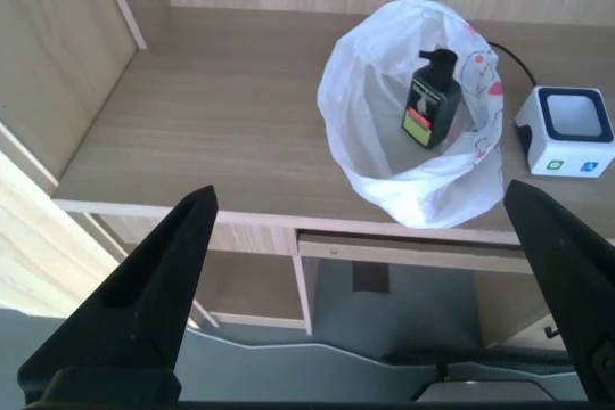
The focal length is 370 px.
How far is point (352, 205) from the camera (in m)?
0.479
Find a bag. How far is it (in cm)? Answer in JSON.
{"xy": [417, 171], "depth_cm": 40.5}
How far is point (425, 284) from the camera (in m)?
1.185
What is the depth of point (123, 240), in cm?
63.6
